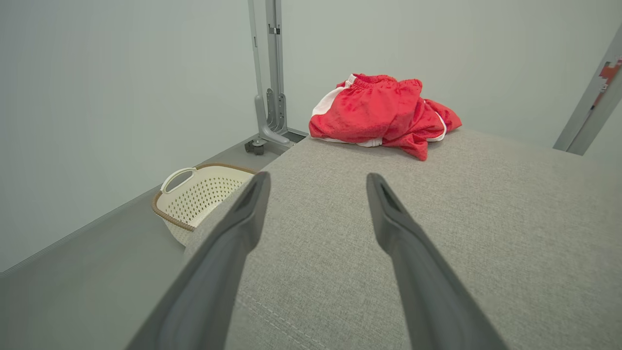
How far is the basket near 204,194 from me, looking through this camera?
about 73.5 centimeters
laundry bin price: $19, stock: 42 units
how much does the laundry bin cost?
$19
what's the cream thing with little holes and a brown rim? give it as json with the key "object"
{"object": "basket"}
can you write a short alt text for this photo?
a robot gripper reaches over a grey surface toward a crumpled red and white garment, with a basket off to the side.
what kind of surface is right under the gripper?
it's a flat surface covered in grey, textured fabric.
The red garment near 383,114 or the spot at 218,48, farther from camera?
the spot at 218,48
